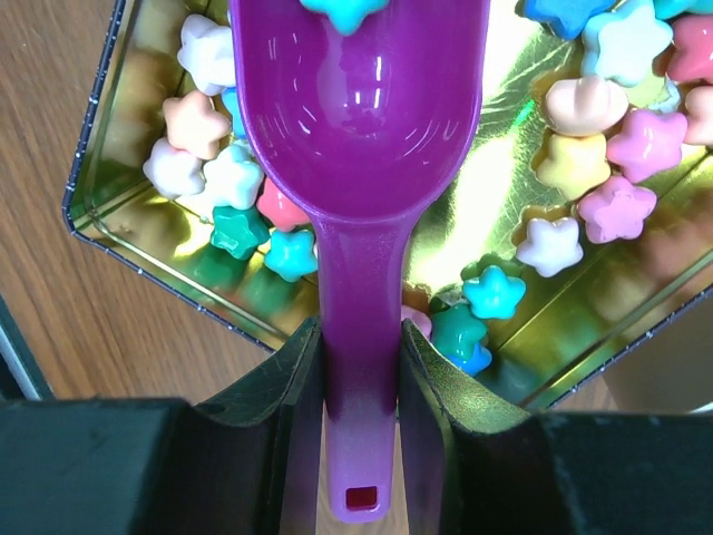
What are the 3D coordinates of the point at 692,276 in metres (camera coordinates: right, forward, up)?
(0.100, 0.132, -0.001)

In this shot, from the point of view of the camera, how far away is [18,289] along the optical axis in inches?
8.95

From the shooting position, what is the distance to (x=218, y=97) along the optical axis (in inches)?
6.07

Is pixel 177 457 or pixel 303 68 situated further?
pixel 303 68

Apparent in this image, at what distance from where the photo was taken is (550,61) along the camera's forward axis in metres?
0.140

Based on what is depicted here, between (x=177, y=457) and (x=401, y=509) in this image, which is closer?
(x=177, y=457)

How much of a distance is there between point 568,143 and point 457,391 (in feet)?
0.318

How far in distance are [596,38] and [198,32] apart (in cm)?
11.9

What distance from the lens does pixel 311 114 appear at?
115mm

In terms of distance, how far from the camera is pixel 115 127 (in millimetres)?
133

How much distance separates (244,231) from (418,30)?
9.5 centimetres

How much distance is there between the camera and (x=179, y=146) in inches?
6.21

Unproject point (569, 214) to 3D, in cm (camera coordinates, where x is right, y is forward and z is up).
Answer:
(7.6, 16.3, 2.2)

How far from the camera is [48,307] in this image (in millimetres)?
231

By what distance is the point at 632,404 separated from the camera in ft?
0.553

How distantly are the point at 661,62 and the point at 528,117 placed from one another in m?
0.040

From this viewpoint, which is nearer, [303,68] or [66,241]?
[303,68]
